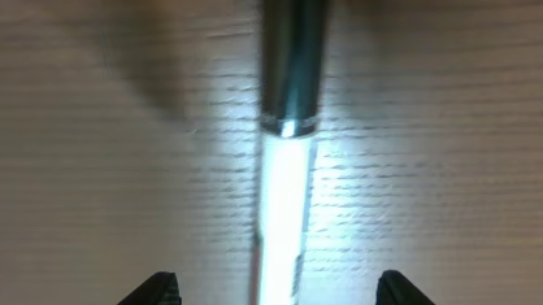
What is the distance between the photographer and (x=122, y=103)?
11.0cm

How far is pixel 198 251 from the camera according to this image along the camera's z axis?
5.49 inches

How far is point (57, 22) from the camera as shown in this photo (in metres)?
0.10

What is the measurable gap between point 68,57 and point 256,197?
0.208ft

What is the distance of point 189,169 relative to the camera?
12.2cm

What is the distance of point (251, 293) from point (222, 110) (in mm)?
72

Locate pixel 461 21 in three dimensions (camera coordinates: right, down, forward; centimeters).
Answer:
(4.5, -3.1, 9.9)

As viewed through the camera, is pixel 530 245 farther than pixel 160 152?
Yes

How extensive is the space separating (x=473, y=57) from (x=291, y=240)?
68 millimetres

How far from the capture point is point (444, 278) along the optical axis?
0.15 m

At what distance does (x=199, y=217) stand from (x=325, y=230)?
4.0 centimetres

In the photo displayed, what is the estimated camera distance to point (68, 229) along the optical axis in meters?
0.13

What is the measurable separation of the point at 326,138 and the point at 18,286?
0.12 m

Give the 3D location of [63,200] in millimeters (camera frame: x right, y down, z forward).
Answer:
(-63, 15, 128)

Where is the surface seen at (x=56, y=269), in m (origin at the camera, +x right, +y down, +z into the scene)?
(-0.074, 0.040, 0.144)

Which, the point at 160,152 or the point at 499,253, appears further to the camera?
the point at 499,253

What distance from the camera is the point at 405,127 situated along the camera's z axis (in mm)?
115

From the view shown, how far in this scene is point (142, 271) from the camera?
0.475 feet

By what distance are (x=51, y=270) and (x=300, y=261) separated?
85mm

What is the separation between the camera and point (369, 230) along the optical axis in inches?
5.32

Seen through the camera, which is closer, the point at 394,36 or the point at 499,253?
the point at 394,36
